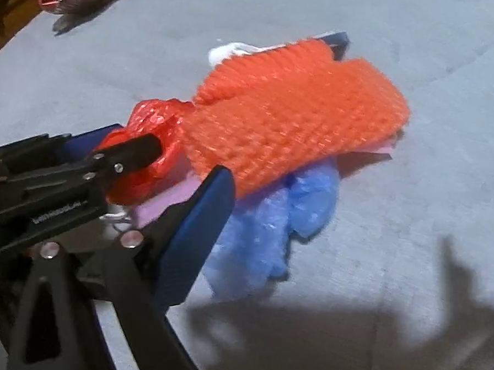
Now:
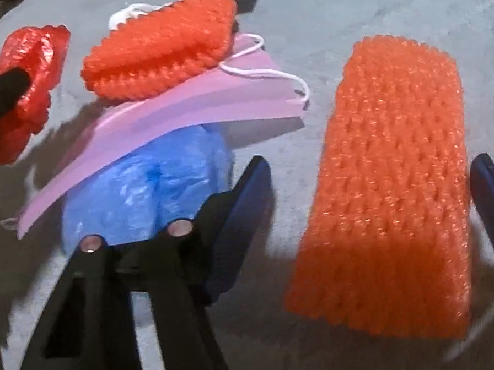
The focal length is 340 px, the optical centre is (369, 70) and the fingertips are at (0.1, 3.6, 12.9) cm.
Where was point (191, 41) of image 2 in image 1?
[305, 82]
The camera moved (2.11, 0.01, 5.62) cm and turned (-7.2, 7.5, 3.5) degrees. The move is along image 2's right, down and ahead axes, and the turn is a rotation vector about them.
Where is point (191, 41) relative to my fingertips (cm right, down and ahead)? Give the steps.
Same point in image 1: (305, 82)
Lens distortion: too large to triangulate
Depth ≈ 17.0 cm
Right of the camera ≈ -10.0 cm
Down from the camera ≈ -1.6 cm
Offset = (right, down, depth) - fingertips = (-10.0, -1.6, 17.0) - (0.1, 3.6, 12.9) = (-10.1, -5.2, 4.1) cm
Is that point where the fingertips would close? no
